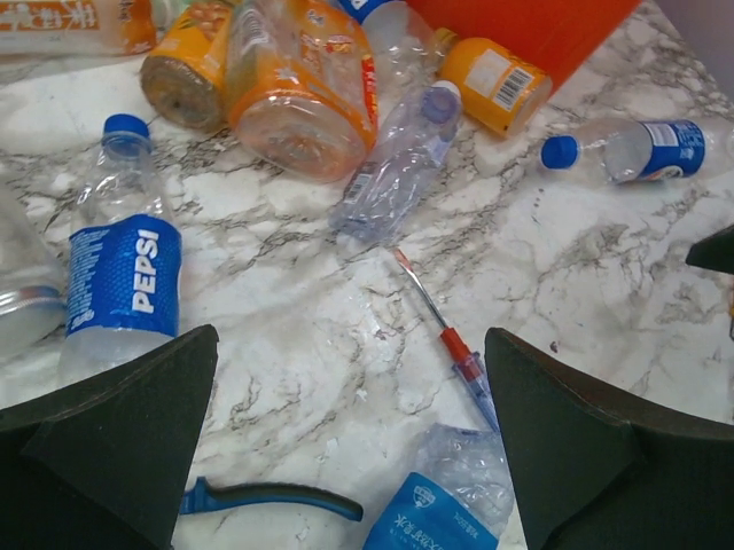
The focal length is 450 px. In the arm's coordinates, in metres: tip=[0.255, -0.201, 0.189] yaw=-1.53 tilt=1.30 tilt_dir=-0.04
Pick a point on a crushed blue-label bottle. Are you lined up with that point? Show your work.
Crushed blue-label bottle: at (126, 262)
Where the gripper would land if lowered vertically: (290, 408)
Gap right in the image: about -0.106 m
Gap up in the image: about 0.070 m
Image right, in the arm's axes = (cos(yaw), sin(yaw)) = (cos(-1.53), sin(-1.53)) = (0.041, -0.999)
Image up, in the arm's axes = (-sin(yaw), cos(yaw)) = (0.999, 0.041)
Move = gap right * image right + gap up * image up = -0.106 * (0.041, -0.999) + 0.070 * (0.999, 0.041) = (0.066, 0.109) m
New position = tip + move = (0.255, -0.201) + (0.066, 0.109) = (0.321, -0.092) m
Distance to move = sqrt(0.066^2 + 0.109^2) = 0.127 m
Lined up (within 0.02 m)? 0.127 >= 0.02, so no
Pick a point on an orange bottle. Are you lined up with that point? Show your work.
Orange bottle: at (502, 88)
Where the gripper would land if lowered vertically: (290, 408)
Gap right in the image: about 0.156 m
Gap up in the image: about 0.266 m
Image right, in the arm's axes = (cos(yaw), sin(yaw)) = (cos(-1.53), sin(-1.53)) = (0.041, -0.999)
Image up, in the arm's axes = (-sin(yaw), cos(yaw)) = (0.999, 0.041)
Move = gap right * image right + gap up * image up = 0.156 * (0.041, -0.999) + 0.266 * (0.999, 0.041) = (0.272, -0.145) m
New position = tip + move = (0.255, -0.201) + (0.272, -0.145) = (0.527, -0.346) m
Distance to move = sqrt(0.272^2 + (-0.145)^2) = 0.308 m
Lined up (within 0.02 m)? 0.308 >= 0.02, so no
